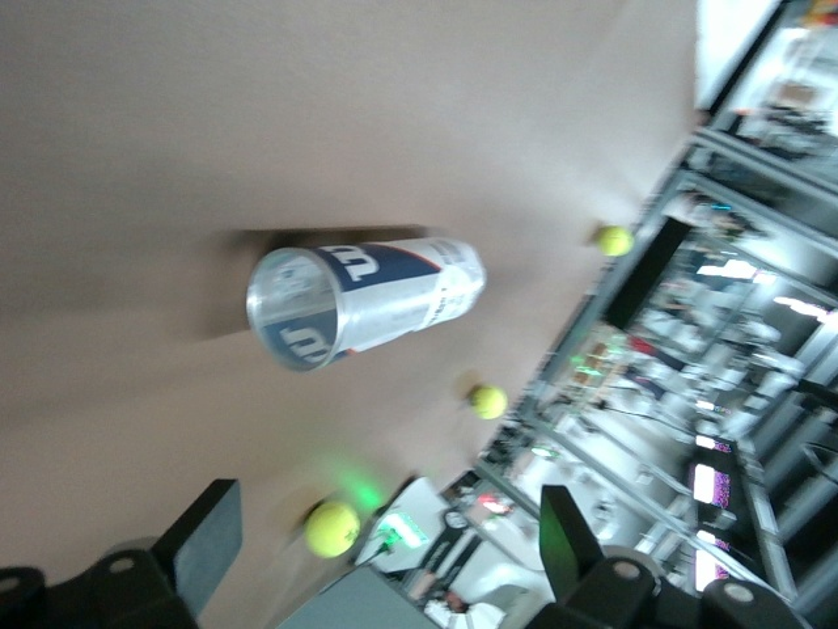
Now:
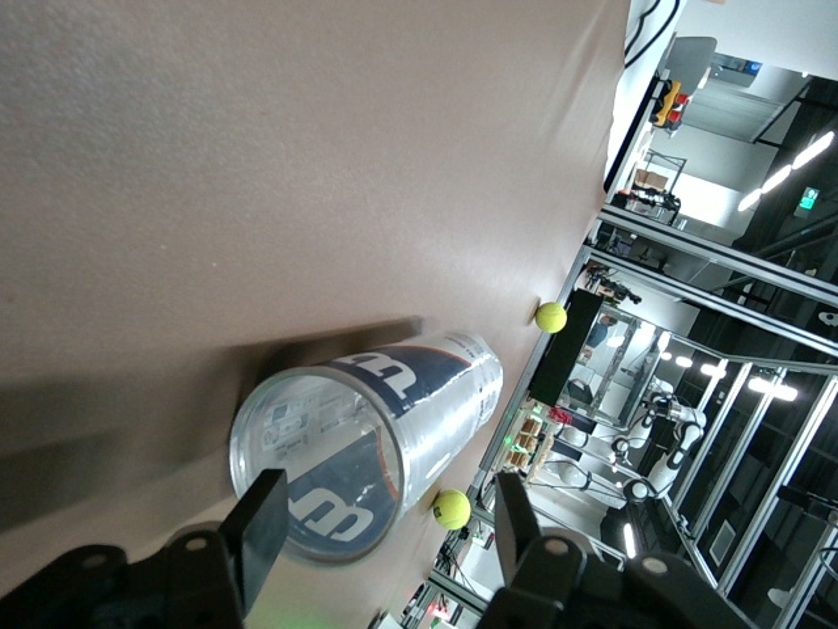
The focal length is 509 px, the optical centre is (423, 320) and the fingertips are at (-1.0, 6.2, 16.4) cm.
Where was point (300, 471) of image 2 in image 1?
[299, 314]
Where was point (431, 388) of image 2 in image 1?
[388, 279]
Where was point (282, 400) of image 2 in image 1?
[289, 266]
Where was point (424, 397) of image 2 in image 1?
[378, 283]
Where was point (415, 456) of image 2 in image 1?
[354, 318]
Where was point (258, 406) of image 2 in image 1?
[268, 268]
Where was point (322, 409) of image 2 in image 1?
[322, 279]
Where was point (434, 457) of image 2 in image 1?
[372, 322]
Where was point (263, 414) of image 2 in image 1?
[274, 273]
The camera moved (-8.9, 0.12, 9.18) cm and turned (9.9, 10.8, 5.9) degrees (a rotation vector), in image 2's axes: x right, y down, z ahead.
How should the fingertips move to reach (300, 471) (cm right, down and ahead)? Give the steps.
Same point in image 1: (299, 314)
Lens distortion: small
With the camera's turn undone = (299, 314) rotated by (-9.9, -10.8, -5.9) degrees = (193, 425)
Disparity in x = 193 - 300 = -107 px
Pixels from centre = 193 - 423 = -230 px
Depth = (focal length × move right - pixels from centre × move ahead) / disparity = (509 × (-8.9) - (-230) × 9.18) / (-107) = (-4530.1 - (-2111.4)) / (-107) = -2418.7 / (-107) = 22.6 cm
Right of the camera = (x - centre x) × depth / focal length = (300 - 423) × 22.6 / 509 = -5.5 cm
Down from the camera = (y - centre y) × depth / focal length = (471 - 320) × 22.6 / 509 = 6.7 cm
From the fingertips = (right, down, depth) - fingertips = (-5.5, 6.7, 22.6) - (-1.0, 6.2, 16.4) = (-4.5, 0.5, 6.2) cm
Between the fingers? no
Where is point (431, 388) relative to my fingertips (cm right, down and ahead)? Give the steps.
Same point in image 1: (388, 279)
Lens distortion: small
With the camera's turn undone = (388, 279) rotated by (-9.9, -10.8, -5.9) degrees = (289, 376)
Disparity in x = 289 - 431 = -142 px
Pixels from centre = 289 - 423 = -134 px
Depth = (focal length × move right - pixels from centre × move ahead) / disparity = (509 × (-8.9) - (-134) × 9.18) / (-142) = (-4530.1 - (-1230.12)) / (-142) = -3299.98 / (-142) = 23.2 cm
Right of the camera = (x - centre x) × depth / focal length = (431 - 423) × 23.2 / 509 = 0.4 cm
Down from the camera = (y - centre y) × depth / focal length = (388 - 320) × 23.2 / 509 = 3.1 cm
From the fingertips = (right, down, depth) - fingertips = (0.4, 3.1, 23.2) - (-1.0, 6.2, 16.4) = (1.4, -3.1, 6.8) cm
Between the fingers? no
